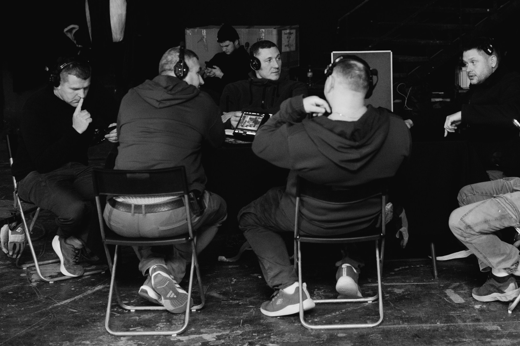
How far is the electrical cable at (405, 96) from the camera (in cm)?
682.5
